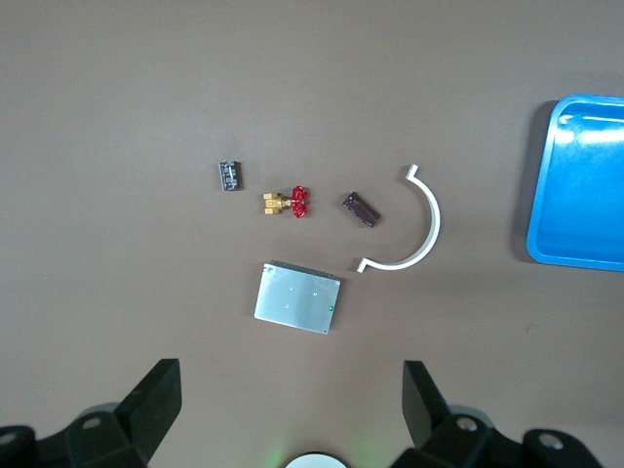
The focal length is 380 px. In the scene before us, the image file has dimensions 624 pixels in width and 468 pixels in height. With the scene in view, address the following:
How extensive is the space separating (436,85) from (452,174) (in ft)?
0.47

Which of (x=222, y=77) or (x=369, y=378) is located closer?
(x=222, y=77)

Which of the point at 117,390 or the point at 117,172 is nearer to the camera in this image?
the point at 117,172

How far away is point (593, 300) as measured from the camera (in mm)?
647

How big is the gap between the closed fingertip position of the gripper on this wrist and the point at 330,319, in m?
0.49

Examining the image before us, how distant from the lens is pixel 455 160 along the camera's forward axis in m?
0.62

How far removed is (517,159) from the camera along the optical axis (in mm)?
616

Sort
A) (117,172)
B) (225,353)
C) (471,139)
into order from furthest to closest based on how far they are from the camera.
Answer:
(225,353) → (117,172) → (471,139)

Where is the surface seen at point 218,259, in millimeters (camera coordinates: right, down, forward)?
(-171, 39, 673)

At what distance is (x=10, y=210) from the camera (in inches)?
26.72

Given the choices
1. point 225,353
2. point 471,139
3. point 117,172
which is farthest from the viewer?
point 225,353

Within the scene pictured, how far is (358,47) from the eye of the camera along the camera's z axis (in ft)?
1.97

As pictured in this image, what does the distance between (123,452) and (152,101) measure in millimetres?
656

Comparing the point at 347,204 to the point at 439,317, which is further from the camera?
the point at 439,317

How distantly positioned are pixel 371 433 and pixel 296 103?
2.015 feet

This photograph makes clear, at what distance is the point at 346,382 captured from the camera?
69.8cm

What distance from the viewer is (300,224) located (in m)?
0.65

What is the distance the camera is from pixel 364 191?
2.095 ft

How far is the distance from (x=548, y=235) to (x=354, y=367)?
15.95 inches

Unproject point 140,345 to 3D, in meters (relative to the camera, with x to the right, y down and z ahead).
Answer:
(-0.329, 0.203, 0.709)

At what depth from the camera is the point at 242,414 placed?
2.366 feet

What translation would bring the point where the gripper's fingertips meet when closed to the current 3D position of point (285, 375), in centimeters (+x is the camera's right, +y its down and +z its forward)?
(-4.5, 19.4, 53.8)

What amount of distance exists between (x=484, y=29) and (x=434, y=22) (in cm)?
7.8

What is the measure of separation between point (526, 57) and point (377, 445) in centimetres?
72.3

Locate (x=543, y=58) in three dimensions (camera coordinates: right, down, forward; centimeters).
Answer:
(35.9, -28.3, 58.8)

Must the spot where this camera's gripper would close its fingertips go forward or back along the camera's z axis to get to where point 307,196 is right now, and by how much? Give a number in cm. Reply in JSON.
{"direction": "forward", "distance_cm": 48.1}

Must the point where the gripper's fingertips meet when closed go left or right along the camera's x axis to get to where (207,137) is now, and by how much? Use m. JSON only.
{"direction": "left", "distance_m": 0.172}
